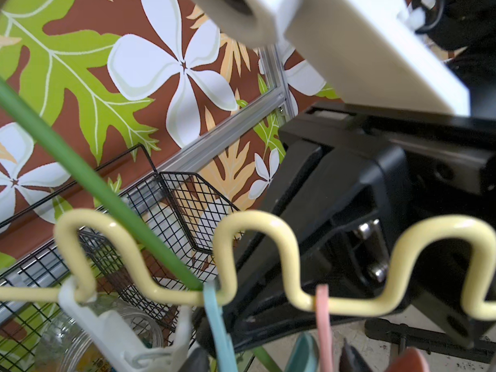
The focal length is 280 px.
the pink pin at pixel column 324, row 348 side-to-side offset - right: 1.4 centimeters
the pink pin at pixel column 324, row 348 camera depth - 8.4 centimeters
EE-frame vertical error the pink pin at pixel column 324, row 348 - up: 1.4 centimeters
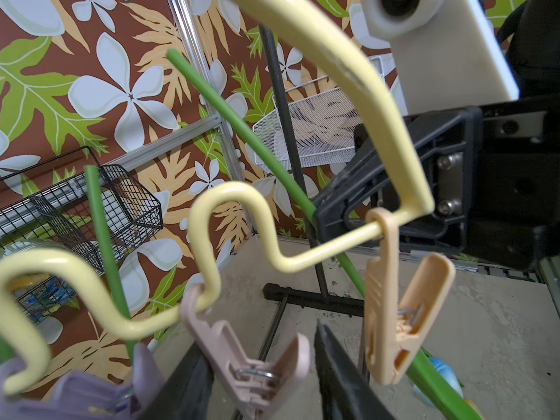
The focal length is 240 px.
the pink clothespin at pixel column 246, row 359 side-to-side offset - left: 0.8 centimeters
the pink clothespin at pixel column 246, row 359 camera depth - 8.9 centimeters
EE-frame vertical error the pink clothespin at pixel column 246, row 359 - down: 0.1 centimeters
